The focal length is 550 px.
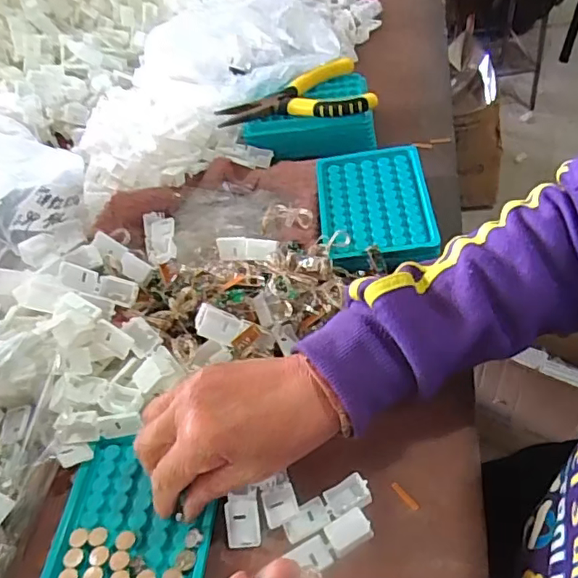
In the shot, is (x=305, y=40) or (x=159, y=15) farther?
(x=159, y=15)

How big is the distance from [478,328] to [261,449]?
136 millimetres

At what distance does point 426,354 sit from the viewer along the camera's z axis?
29.2 cm

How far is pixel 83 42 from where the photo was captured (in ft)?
2.51

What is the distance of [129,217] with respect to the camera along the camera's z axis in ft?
1.65

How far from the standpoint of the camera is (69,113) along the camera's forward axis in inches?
27.52

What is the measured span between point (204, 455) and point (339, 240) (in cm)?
23.5

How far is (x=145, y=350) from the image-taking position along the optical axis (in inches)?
15.76

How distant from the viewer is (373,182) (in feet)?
1.66

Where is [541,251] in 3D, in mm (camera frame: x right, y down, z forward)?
(146, -22, 307)

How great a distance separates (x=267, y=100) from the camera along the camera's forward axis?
57.8 centimetres

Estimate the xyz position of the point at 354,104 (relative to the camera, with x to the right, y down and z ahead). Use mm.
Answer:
(66, -179, 553)

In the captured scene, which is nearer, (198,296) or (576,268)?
(576,268)

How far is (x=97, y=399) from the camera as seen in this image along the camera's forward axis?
38.1 cm

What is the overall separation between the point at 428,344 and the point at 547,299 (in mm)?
76

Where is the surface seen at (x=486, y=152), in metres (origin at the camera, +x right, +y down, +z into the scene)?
(0.529, -0.359, 1.451)

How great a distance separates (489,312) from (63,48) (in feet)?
2.32

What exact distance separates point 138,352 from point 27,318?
83 mm

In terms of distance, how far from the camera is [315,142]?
0.58 metres

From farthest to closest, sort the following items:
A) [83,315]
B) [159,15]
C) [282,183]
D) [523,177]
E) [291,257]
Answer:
[523,177], [159,15], [282,183], [291,257], [83,315]

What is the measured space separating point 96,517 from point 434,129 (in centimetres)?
49.4

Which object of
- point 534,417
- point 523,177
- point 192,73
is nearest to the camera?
point 192,73

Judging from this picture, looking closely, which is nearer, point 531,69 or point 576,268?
point 576,268
